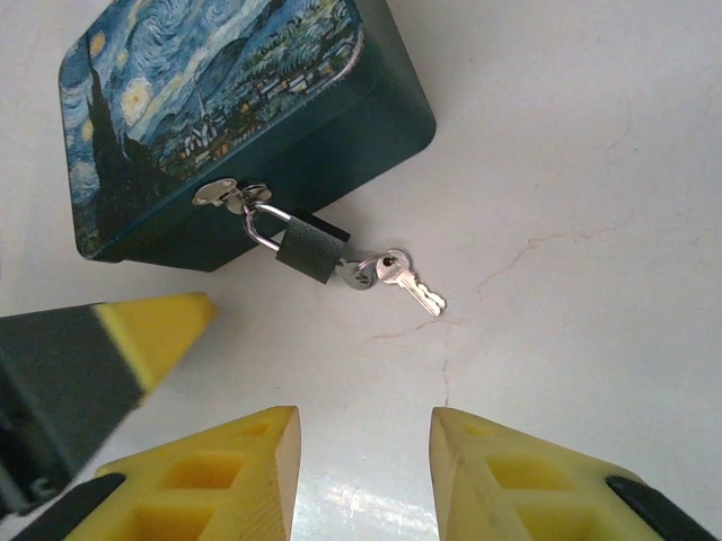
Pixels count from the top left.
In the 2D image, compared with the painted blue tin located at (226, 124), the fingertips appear lower.
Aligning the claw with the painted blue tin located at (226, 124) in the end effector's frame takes 5 centimeters to the left and 5 centimeters up.
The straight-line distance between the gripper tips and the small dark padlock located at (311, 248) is 12 centimeters.
